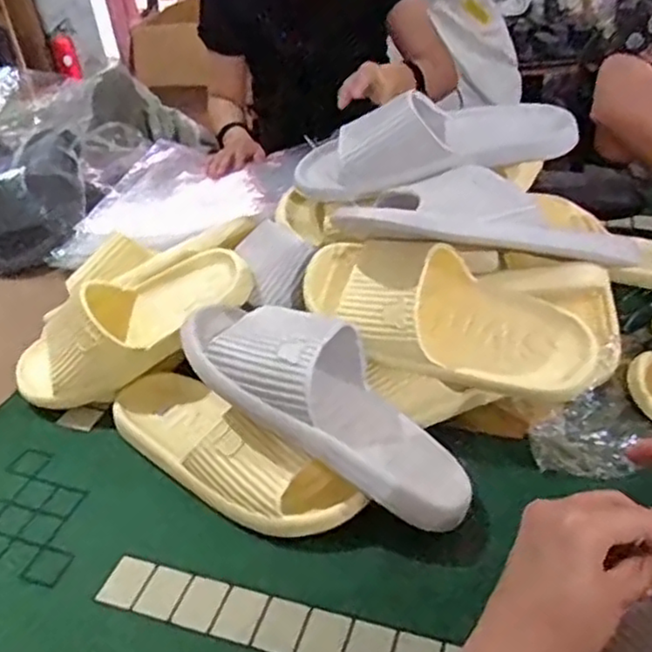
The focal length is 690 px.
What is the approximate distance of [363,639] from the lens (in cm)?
46.1

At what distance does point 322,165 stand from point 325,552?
36.5 centimetres

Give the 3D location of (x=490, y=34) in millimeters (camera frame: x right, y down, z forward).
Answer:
(536, -952, 2261)

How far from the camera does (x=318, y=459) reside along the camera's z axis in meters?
0.524

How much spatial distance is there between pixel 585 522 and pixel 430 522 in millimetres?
146

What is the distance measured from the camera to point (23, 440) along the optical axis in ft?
2.075

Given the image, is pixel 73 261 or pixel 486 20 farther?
pixel 486 20

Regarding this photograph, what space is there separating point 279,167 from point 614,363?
69.8cm

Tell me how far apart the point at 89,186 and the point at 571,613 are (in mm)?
891

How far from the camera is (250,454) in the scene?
1.778 feet

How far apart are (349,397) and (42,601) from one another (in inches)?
10.90

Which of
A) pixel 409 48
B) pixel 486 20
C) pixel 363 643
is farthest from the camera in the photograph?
pixel 486 20

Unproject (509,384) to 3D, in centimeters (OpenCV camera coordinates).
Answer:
(14.9, 4.8, 56.1)

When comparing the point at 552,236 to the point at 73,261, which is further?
the point at 73,261

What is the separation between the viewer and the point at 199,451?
0.556m

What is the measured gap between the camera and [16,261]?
94.1 cm

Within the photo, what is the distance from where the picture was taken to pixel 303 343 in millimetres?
538

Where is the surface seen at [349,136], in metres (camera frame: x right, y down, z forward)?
(0.022, -0.184, 0.671)

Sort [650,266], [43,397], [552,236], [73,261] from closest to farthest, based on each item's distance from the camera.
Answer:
[552,236], [43,397], [650,266], [73,261]

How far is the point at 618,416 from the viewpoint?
598 millimetres

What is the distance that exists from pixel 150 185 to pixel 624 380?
0.732 meters

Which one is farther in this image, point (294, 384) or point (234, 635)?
point (294, 384)

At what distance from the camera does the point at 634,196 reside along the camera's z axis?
87.9 cm
